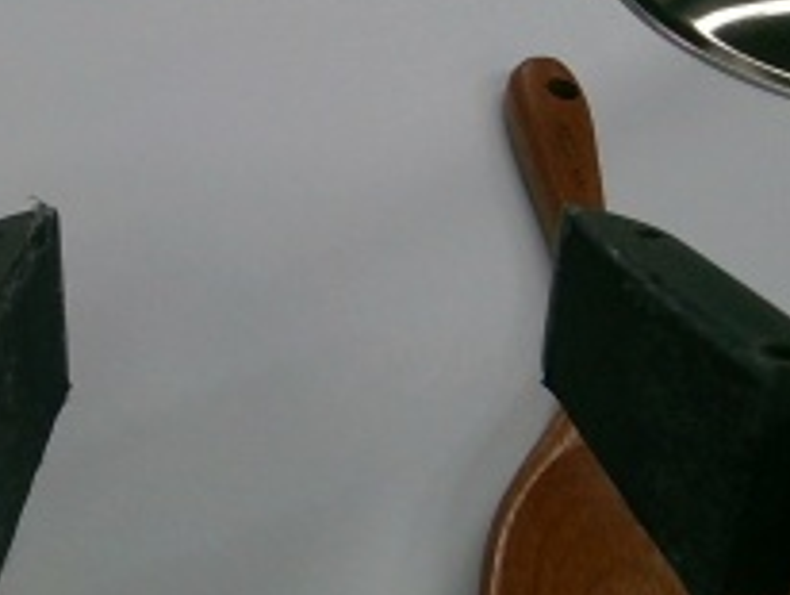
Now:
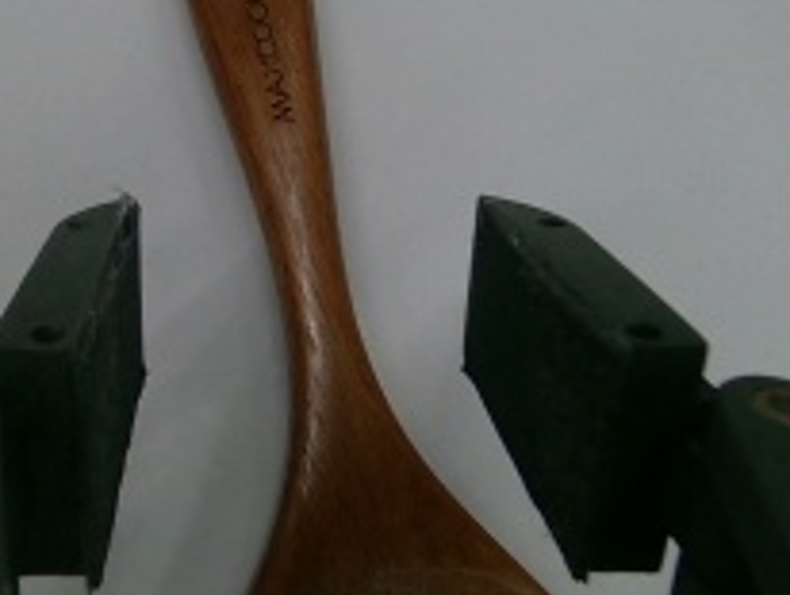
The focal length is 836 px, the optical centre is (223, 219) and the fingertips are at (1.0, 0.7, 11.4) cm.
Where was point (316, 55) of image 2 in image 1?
[598, 166]
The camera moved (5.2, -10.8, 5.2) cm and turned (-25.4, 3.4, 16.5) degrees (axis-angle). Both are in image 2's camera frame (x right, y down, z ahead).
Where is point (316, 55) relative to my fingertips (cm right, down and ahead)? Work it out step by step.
In image 1: (598, 166)
Lens distortion: small
Without the rotation = (598, 166) rotated by (25.4, -3.4, -16.5) degrees = (505, -354)
Parallax in y = -354 - 55 = -409 px
Pixels from centre = -354 - 219 = -573 px
Depth = (focal length × move down - pixels from centre × move ahead) / parallax = (836 × (-10.8) - (-573) × 5.2) / (-409) = (-9028.8 - (-2979.6)) / (-409) = -6049.2 / (-409) = 14.8 cm
Right of the camera = (x - centre x) × depth / focal length = (316 - 223) × 14.8 / 836 = 1.6 cm
Down from the camera = (y - centre y) × depth / focal length = (55 - 219) × 14.8 / 836 = -2.9 cm
From the fingertips = (right, down, depth) - fingertips = (1.6, -2.9, 14.8) - (1.0, 0.7, 11.4) = (0.6, -3.6, 3.4) cm
If I closed now, would that point be between the fingertips? no
